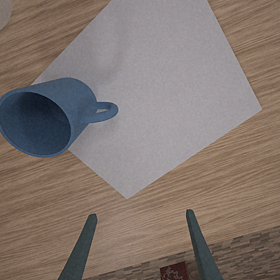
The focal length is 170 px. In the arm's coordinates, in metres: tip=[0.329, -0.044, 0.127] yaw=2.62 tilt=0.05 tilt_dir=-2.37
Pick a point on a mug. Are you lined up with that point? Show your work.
Mug: pixel (46, 119)
Going straight down, the gripper lands at: (143, 130)
Error right in the image ≈ -0.126 m
Error up in the image ≈ 0.031 m
Image right, in the arm's axes = (cos(yaw), sin(yaw)) = (cos(2.62), sin(2.62)) = (-0.867, 0.498)
Image up, in the arm's axes = (-sin(yaw), cos(yaw)) = (-0.498, -0.867)
Move = error right × image right + error up × image up = -0.126 × (-0.867, 0.498) + 0.031 × (-0.498, -0.867) = (0.094, -0.090) m
Target = tip + move = (0.329, -0.044) + (0.094, -0.090) = (0.423, -0.134) m
Distance to move = √(0.094² + (-0.090)²) = 0.130 m
Lined up (within 0.02 m)? 0.130 ≥ 0.02, so no
